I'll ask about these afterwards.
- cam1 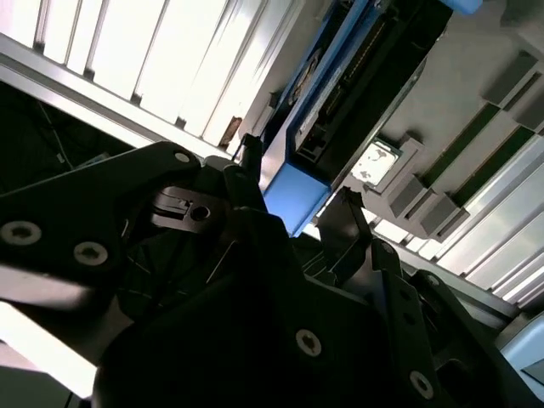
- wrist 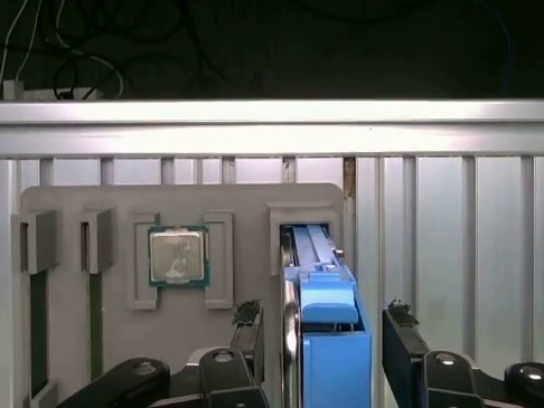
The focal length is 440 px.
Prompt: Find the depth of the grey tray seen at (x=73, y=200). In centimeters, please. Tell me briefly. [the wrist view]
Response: Depth: 27.9 cm.

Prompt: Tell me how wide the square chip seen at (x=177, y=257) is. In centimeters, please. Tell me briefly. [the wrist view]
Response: Something like 3.6 cm.

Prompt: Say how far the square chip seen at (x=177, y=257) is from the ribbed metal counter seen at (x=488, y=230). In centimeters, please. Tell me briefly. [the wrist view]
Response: About 20.3 cm apart.

